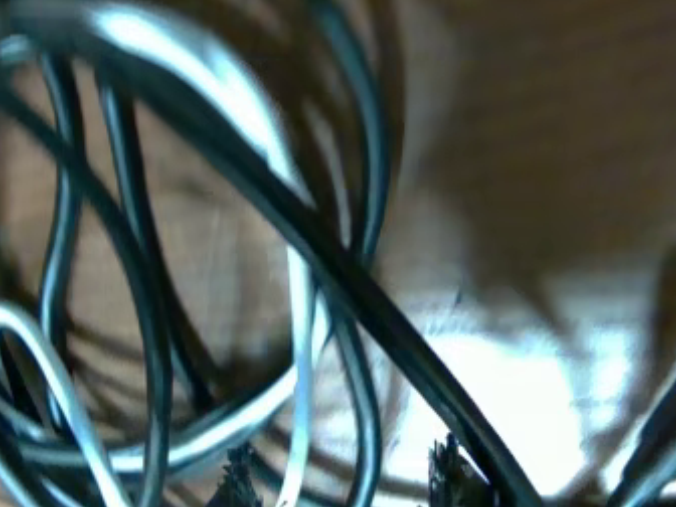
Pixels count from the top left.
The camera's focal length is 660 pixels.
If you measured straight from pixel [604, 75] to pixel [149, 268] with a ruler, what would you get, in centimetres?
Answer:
8.8 centimetres
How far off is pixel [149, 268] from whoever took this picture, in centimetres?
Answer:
13.0 centimetres
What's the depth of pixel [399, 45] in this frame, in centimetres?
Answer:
10.6 centimetres
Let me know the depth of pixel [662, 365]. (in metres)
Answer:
0.109 metres
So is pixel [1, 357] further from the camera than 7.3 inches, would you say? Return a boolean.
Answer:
false
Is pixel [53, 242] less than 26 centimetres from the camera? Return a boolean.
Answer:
true
